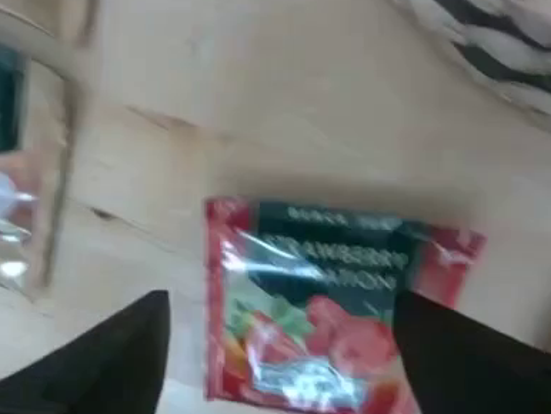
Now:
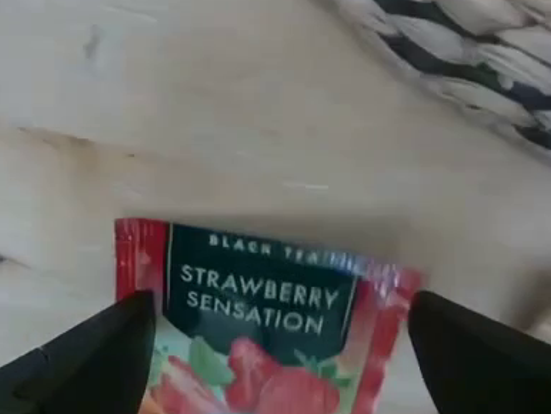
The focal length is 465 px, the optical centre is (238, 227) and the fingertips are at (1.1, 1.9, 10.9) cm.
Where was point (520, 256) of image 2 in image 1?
out of view
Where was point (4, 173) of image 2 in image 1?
[118, 147]
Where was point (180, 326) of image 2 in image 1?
[262, 285]
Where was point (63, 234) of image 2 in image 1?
[163, 200]
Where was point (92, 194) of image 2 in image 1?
[189, 169]
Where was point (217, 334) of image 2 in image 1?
[296, 292]
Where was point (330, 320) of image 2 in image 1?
[397, 277]
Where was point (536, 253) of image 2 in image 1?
out of view
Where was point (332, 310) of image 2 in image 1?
[399, 269]
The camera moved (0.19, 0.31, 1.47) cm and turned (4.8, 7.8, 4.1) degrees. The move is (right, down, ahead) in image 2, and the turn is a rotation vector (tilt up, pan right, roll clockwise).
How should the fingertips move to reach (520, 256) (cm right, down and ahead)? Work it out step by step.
Match in image 1: out of view, so can't triangulate
Estimated depth ≈ 9.3 cm
Right of the camera = (x - centre x) × depth / focal length = (520 - 238) × 9.3 / 465 = 5.6 cm
Down from the camera = (y - centre y) × depth / focal length = (256 - 227) × 9.3 / 465 = 0.6 cm
Offset = (right, down, depth) - fingertips = (5.6, 0.6, 9.3) - (1.1, 1.9, 10.9) = (4.5, -1.3, -1.6) cm
Between the fingers? maybe
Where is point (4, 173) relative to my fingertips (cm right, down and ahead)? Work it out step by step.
Match in image 1: (118, 147)
Lens distortion: small
Corrected for the turn = (118, 147) rotated by (-4.8, -7.8, -4.1) degrees = (45, 195)
Disparity in x = 45 - 4 = 41 px
Pixels from centre = 45 - 238 = -193 px
Depth = (focal length × move right - pixels from centre × move ahead) / disparity = (465 × 0.19 - (-193) × 1.47) / 41 = (88.35 - (-283.71)) / 41 = 372.06 / 41 = 9.1 cm
Right of the camera = (x - centre x) × depth / focal length = (4 - 238) × 9.1 / 465 = -4.6 cm
Down from the camera = (y - centre y) × depth / focal length = (173 - 227) × 9.1 / 465 = -1.1 cm
Offset = (right, down, depth) - fingertips = (-4.6, -1.1, 9.1) - (1.1, 1.9, 10.9) = (-5.7, -3.0, -1.8) cm
Between the fingers? no
